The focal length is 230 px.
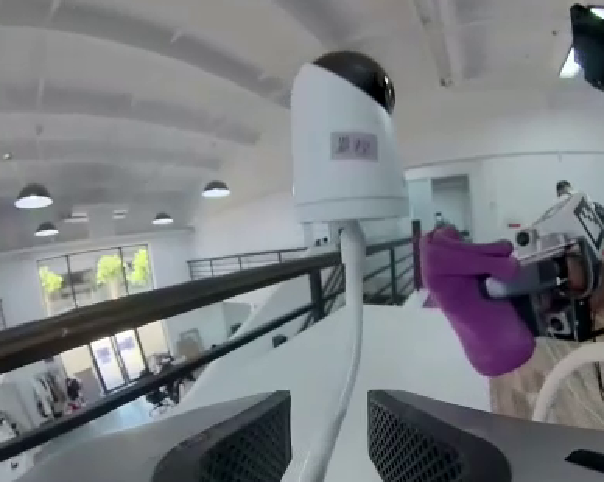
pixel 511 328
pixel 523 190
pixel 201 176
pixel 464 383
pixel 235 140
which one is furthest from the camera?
pixel 201 176

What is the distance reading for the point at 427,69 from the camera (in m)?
3.008

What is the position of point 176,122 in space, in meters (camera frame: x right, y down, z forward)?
(-2.424, -2.334, 4.221)

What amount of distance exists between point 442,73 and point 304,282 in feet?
12.640

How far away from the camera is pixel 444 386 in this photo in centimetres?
40.1

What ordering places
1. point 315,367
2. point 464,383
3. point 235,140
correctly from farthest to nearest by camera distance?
point 235,140 > point 315,367 > point 464,383

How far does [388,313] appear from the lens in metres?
0.929

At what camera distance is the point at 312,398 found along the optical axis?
462 millimetres

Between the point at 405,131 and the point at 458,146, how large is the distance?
0.956 m

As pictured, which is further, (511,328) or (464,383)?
(464,383)

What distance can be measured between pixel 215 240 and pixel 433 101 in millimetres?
6769

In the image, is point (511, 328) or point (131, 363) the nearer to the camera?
point (511, 328)

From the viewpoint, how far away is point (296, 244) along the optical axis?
5.505 meters

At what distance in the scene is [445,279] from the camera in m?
0.173

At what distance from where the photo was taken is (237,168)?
645.6cm

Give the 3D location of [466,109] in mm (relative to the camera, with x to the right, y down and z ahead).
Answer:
(2573, -2260, 3132)

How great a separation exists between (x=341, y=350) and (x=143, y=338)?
8692 millimetres

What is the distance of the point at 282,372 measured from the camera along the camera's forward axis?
59.5 cm

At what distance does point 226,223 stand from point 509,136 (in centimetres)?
696.4

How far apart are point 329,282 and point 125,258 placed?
646.7 cm

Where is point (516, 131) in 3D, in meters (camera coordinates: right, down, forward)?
(3.179, -1.843, 2.670)

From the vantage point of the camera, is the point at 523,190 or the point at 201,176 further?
the point at 201,176

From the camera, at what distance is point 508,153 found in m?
2.782
